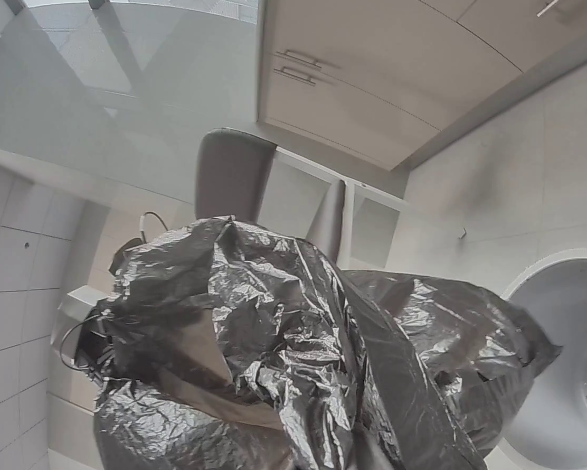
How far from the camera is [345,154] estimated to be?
50.10 inches

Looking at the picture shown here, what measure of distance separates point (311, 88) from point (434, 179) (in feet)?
1.980

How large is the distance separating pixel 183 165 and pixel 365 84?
0.790 m

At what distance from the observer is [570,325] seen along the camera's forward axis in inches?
9.84

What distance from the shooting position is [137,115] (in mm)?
1164

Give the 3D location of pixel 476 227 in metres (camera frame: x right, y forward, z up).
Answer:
(0.533, 0.698, 0.039)

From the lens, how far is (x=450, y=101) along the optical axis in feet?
2.409

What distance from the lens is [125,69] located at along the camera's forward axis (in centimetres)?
119.7

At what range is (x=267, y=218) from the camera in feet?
3.882

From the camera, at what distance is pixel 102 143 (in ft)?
3.700

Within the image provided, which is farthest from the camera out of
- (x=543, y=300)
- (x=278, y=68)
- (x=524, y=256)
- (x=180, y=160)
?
(x=180, y=160)

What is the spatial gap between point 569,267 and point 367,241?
3.368ft

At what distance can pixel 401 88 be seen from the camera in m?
0.780

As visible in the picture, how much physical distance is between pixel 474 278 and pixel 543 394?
0.427m

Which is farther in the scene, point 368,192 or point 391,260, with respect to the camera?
point 391,260

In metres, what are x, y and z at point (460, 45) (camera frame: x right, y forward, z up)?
(0.390, 0.545, 0.494)

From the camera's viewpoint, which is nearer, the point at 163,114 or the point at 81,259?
the point at 163,114

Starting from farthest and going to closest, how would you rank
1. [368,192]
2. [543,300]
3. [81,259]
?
1. [81,259]
2. [368,192]
3. [543,300]

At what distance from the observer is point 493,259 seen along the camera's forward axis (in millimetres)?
587

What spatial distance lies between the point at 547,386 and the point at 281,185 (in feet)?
3.702

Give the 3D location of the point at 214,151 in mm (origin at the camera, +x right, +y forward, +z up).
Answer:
(-209, 714, 220)

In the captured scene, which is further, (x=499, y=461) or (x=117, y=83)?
(x=117, y=83)

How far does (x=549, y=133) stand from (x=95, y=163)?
1644mm
